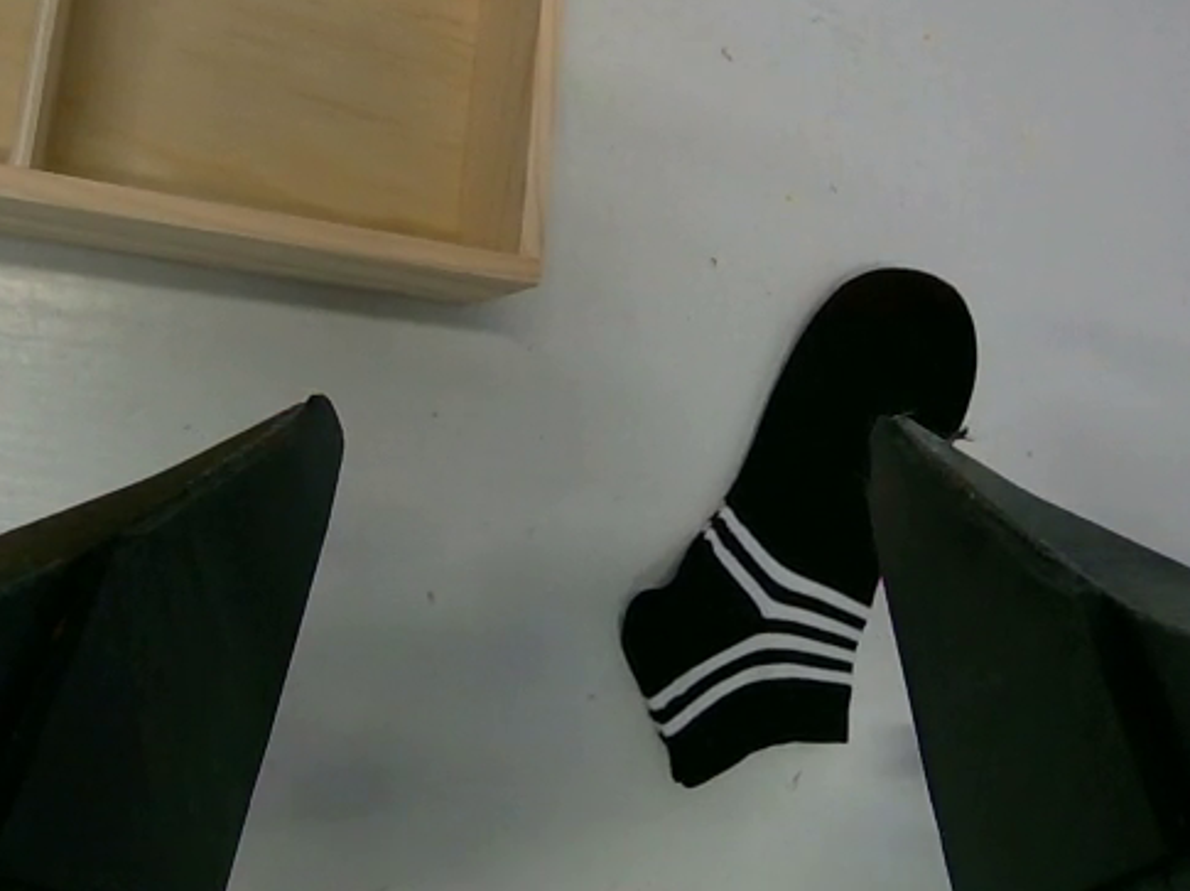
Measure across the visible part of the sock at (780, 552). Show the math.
Physical span ≈ 18.8 cm
Endpoints: (696, 783), (883, 271)
Apparent span = √((883 − 696)² + (783 − 271)²) = 545 px
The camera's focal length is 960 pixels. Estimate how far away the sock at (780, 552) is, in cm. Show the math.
Depth = focal length × physical span ÷ apparent span = 960 × 18.8 ÷ 545 = 33.1 cm
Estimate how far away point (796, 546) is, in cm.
33.4
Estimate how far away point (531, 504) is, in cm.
28.8
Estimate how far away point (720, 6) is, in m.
0.344
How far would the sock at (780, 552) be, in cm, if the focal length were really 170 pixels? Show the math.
Depth = focal length × physical span ÷ apparent span = 170 × 18.8 ÷ 545 = 5.9 cm
